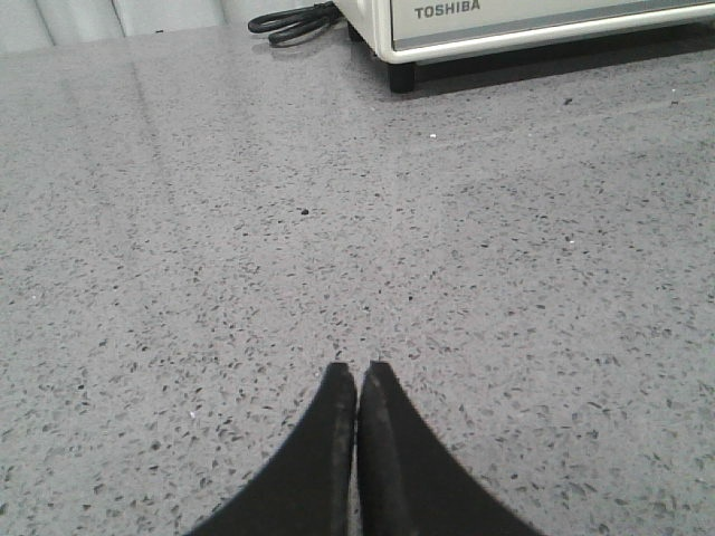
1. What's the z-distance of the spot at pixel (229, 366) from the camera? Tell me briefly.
From where the picture was taken, the spot at pixel (229, 366) is about 181 mm away.
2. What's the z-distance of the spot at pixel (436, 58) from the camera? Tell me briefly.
From where the picture was taken, the spot at pixel (436, 58) is about 339 mm away.
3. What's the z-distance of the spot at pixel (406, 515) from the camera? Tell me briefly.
From where the picture was taken, the spot at pixel (406, 515) is about 64 mm away.
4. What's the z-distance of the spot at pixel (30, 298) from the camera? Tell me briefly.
From where the picture was taken, the spot at pixel (30, 298) is about 222 mm away.
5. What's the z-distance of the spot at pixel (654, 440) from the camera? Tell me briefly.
From where the picture was taken, the spot at pixel (654, 440) is about 146 mm away.
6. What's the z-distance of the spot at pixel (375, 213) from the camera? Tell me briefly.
From where the picture was taken, the spot at pixel (375, 213) is about 249 mm away.
